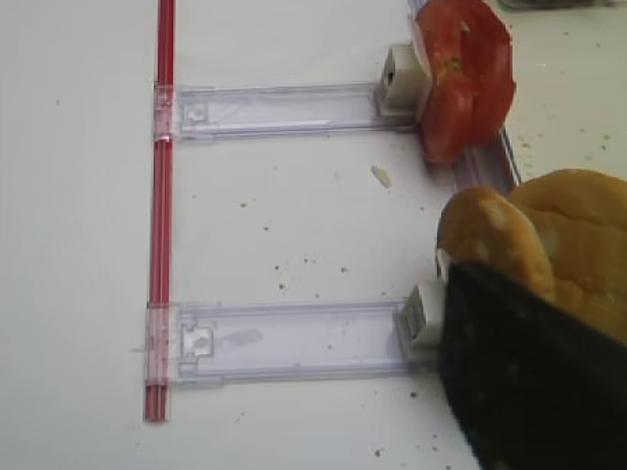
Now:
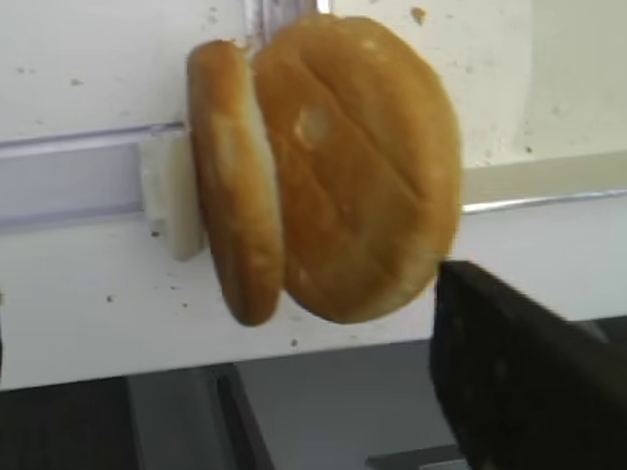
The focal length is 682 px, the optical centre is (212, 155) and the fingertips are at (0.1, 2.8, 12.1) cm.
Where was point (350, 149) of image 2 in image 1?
[580, 238]
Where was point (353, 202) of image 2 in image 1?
[593, 272]
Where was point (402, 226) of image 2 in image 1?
out of view
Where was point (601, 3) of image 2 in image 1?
out of view
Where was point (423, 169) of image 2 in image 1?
out of view
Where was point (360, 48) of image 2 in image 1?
[569, 175]
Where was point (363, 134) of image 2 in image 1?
[587, 222]
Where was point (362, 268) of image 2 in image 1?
[616, 316]
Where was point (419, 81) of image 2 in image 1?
[619, 178]
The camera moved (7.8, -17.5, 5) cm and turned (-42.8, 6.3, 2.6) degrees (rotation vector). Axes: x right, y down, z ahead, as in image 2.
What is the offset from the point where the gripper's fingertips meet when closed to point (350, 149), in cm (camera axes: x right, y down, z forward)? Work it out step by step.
In image 1: (580, 238)
Lens distortion: small
Corrected for the turn = (580, 238) rotated by (42.8, -6.3, -2.6) degrees = (547, -346)
Disparity in y = -346 - 149 = -495 px
Pixels from centre = -346 - 155 = -501 px
Depth = (focal length * move down - pixels from centre * move ahead) / disparity = (682 * (-17.5) - (-501) * 5) / (-495) = (-11935 - (-2505)) / (-495) = -9430 / (-495) = 19.1 cm
Right of the camera = (x - centre x) * depth / focal length = (350 - 212) * 19.1 / 682 = 3.9 cm
Down from the camera = (y - centre y) * depth / focal length = (149 - 155) * 19.1 / 682 = -0.2 cm
From the fingertips = (right, down, depth) - fingertips = (3.9, -0.2, 19.1) - (0.1, 2.8, 12.1) = (3.8, -3.0, 7.0) cm
Between the fingers? no
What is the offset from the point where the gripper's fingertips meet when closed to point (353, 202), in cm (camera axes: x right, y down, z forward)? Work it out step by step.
In image 1: (593, 272)
Lens distortion: small
Corrected for the turn = (593, 272) rotated by (42.8, -6.3, -2.6) degrees = (548, -300)
Disparity in y = -300 - 202 = -502 px
Pixels from centre = -300 - 155 = -455 px
Depth = (focal length * move down - pixels from centre * move ahead) / disparity = (682 * (-17.5) - (-455) * 5) / (-502) = (-11935 - (-2275)) / (-502) = -9660 / (-502) = 19.2 cm
Right of the camera = (x - centre x) * depth / focal length = (353 - 212) * 19.2 / 682 = 4.0 cm
Down from the camera = (y - centre y) * depth / focal length = (202 - 155) * 19.2 / 682 = 1.3 cm
From the fingertips = (right, down, depth) - fingertips = (4.0, 1.3, 19.2) - (0.1, 2.8, 12.1) = (3.9, -1.5, 7.1) cm
Between the fingers? no
